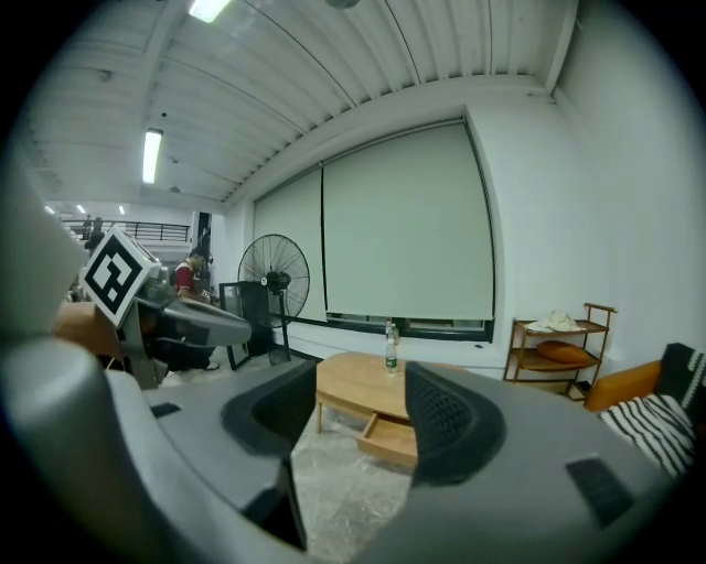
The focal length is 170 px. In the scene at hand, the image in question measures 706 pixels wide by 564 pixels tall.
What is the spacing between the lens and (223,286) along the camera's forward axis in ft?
5.461

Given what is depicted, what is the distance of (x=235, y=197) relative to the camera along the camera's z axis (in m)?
2.851

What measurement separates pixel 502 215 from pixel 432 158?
2.905 ft

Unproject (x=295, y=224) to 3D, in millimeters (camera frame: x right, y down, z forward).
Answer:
(-902, -812, 2297)

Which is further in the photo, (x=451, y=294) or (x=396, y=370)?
(x=451, y=294)

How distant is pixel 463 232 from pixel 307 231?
1.846 meters

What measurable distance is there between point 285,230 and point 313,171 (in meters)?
0.976

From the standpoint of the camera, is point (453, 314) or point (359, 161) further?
point (359, 161)

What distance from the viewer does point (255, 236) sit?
9.438 ft

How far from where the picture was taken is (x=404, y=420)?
68.4 cm

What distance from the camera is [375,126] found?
4.657 ft

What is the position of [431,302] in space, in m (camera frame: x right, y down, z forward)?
(0.696, 0.211, 1.485)

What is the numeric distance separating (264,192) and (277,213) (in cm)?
63.6

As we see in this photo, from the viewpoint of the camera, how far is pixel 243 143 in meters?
1.709

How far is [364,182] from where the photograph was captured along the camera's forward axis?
1.731 meters

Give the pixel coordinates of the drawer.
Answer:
(391, 435)

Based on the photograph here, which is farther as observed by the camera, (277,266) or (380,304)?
(380,304)

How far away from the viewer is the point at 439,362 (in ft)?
4.173
